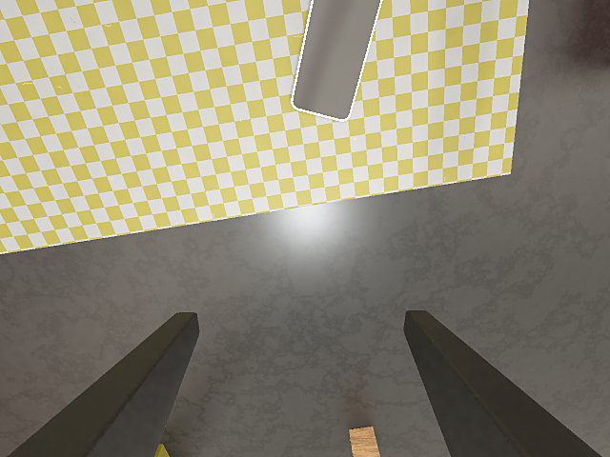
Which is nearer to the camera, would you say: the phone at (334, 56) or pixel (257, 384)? the phone at (334, 56)
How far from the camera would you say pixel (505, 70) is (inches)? 13.6 in
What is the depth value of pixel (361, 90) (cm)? 34.8 cm
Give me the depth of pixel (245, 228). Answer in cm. 141.0 cm
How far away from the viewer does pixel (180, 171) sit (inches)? 14.8 in
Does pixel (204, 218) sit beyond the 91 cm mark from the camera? no
